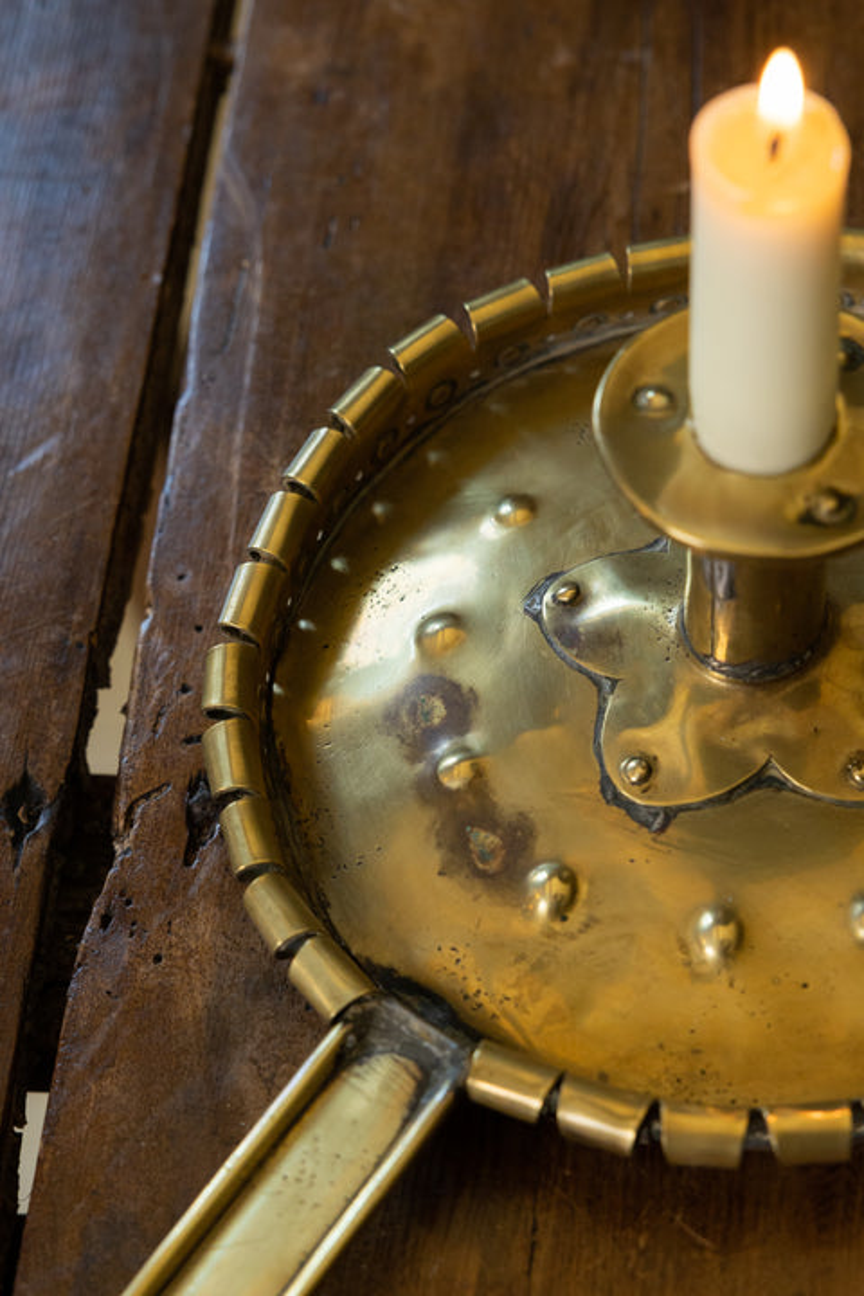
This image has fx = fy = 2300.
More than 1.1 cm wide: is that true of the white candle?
yes
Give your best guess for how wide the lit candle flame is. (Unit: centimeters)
approximately 0.6 cm
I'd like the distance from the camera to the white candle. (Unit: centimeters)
approximately 32.5 cm
